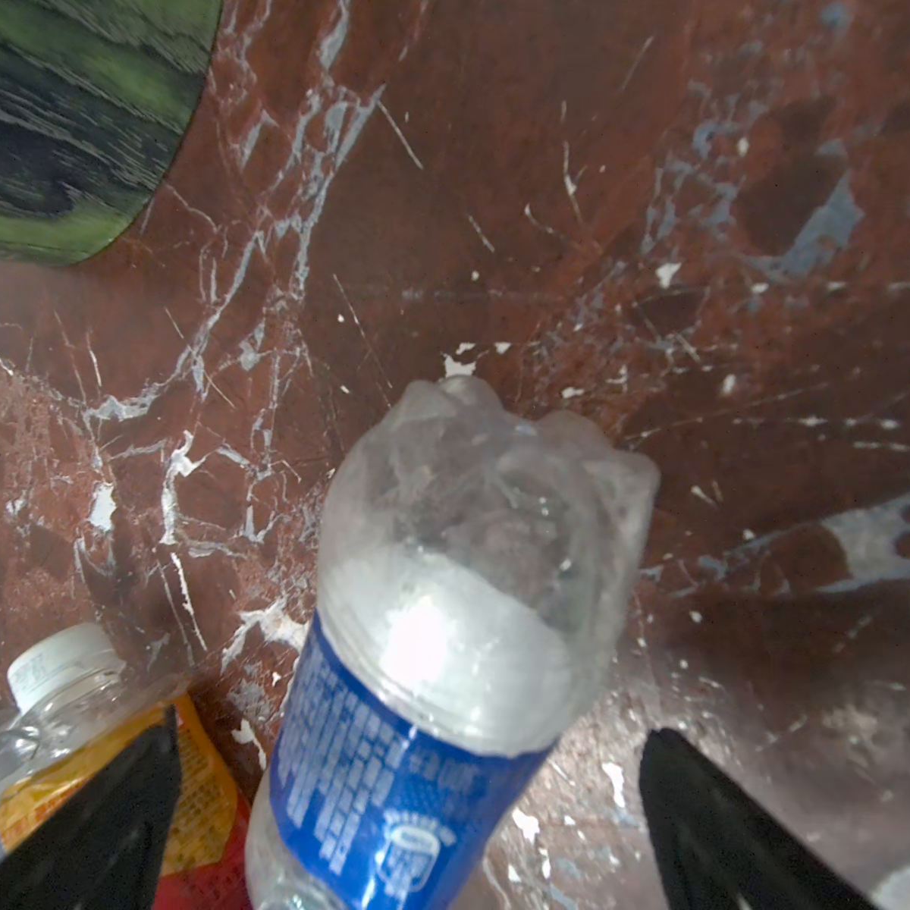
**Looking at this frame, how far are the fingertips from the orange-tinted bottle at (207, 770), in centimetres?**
About 10.5 cm

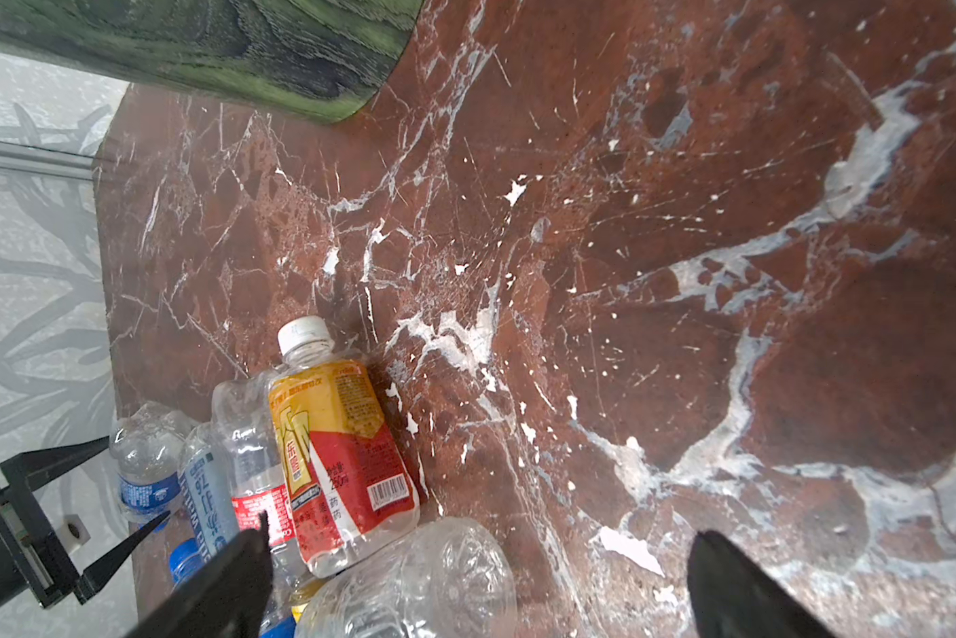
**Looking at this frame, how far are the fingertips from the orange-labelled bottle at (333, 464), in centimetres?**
About 16.8 cm

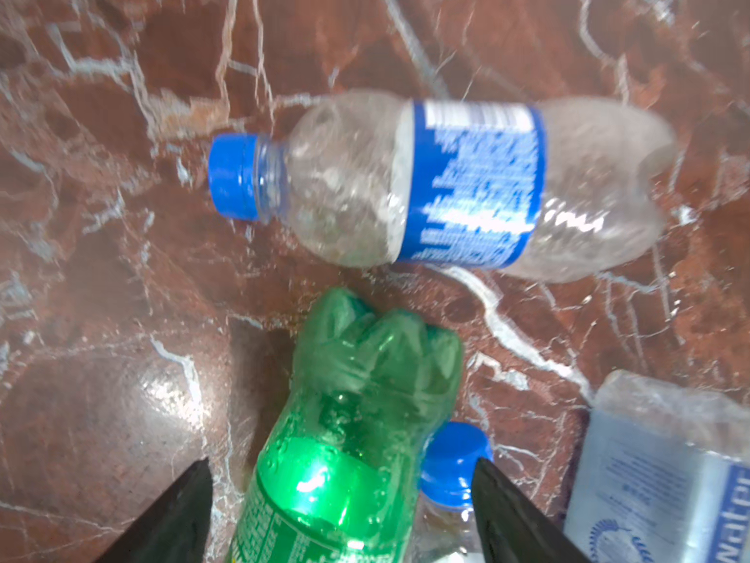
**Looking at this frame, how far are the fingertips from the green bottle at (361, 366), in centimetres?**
About 3.2 cm

